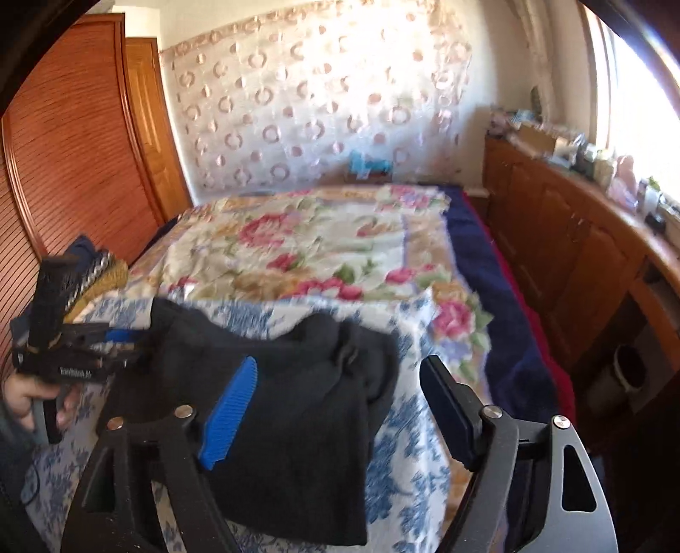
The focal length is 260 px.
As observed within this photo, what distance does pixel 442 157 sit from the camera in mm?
1631

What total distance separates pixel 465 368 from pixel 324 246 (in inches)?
21.10

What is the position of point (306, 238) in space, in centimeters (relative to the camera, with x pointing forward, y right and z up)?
(84.8, -10.6, 18.0)

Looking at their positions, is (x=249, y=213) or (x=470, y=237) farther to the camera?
(x=249, y=213)

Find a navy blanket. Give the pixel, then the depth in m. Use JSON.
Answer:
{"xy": [485, 272], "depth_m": 0.653}

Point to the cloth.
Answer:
(408, 460)

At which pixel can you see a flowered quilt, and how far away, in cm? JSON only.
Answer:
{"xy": [306, 247], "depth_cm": 80.4}

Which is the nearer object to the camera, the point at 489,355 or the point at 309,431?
the point at 309,431

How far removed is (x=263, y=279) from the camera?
2.193 feet

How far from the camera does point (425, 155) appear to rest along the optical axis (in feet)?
5.38

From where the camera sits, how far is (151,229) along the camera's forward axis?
3.733ft

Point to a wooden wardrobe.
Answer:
(77,149)

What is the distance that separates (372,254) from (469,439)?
2.315 ft

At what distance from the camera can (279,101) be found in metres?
1.43

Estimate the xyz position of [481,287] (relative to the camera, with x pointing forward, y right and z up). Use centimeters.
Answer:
(61.2, 36.6, 1.6)

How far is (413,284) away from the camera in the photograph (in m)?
0.63

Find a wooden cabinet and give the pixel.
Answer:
(574, 238)

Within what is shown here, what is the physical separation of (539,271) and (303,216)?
1121 millimetres

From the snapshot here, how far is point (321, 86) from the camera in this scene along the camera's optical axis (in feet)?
4.48

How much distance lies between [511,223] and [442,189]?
0.49 meters

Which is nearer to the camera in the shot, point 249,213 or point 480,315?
point 480,315

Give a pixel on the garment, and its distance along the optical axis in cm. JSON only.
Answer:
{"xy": [298, 426], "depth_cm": 14.6}

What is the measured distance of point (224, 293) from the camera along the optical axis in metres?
0.64
